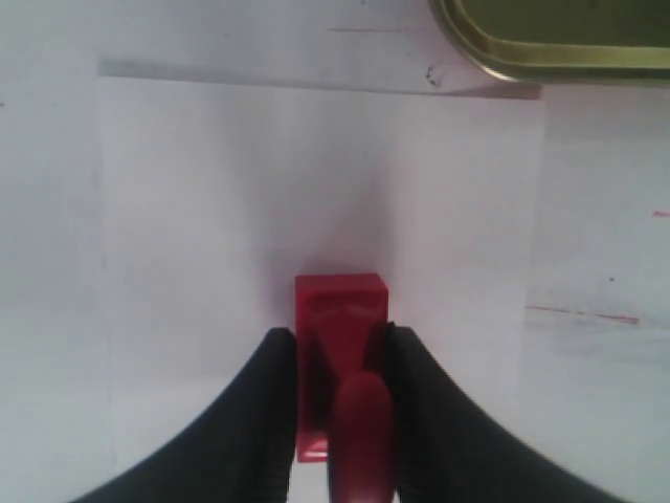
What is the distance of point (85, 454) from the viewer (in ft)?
0.46

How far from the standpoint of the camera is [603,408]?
150 mm

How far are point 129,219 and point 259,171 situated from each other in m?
0.03

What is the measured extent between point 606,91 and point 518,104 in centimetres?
2.3

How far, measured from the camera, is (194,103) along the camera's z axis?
0.12m

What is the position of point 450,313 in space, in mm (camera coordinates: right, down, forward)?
(32, 23, 140)

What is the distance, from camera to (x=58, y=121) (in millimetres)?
123

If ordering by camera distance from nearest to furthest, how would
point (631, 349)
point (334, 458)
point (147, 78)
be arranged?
point (334, 458)
point (147, 78)
point (631, 349)

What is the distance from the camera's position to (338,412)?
0.307 feet

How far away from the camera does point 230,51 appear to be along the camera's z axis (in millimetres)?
122

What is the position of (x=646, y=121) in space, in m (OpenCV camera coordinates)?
(0.081, -0.028, 0.134)

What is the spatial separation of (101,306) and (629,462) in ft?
0.51

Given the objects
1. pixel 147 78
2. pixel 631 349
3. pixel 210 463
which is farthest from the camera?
pixel 631 349

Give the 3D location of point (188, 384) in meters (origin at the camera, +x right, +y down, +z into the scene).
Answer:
(-0.039, 0.042, 0.138)

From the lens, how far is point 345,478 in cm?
8.9

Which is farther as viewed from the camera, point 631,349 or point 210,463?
point 631,349

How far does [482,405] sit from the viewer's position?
0.15 m

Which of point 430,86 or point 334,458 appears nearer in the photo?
point 334,458

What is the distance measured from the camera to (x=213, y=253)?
0.431ft

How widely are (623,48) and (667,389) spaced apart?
97 millimetres

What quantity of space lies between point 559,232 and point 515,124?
32 millimetres

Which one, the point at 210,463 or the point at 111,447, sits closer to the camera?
the point at 210,463

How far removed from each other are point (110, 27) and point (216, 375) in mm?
90
